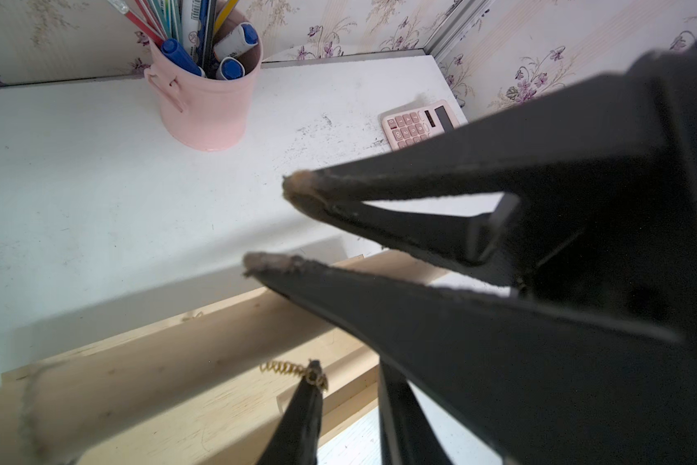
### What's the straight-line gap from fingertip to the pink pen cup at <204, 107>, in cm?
about 26 cm

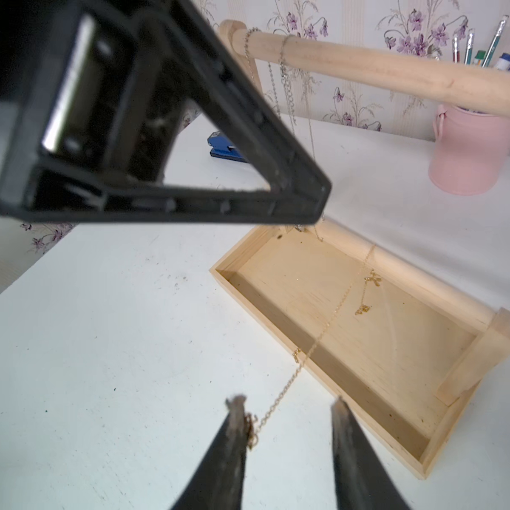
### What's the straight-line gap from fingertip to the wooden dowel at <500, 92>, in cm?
about 16 cm

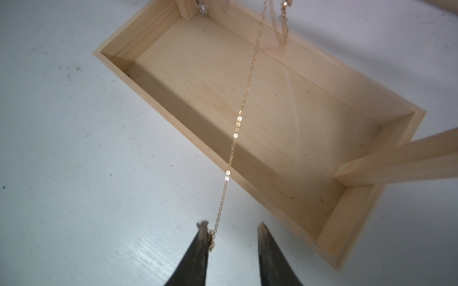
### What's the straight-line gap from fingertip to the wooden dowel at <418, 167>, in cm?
about 11 cm

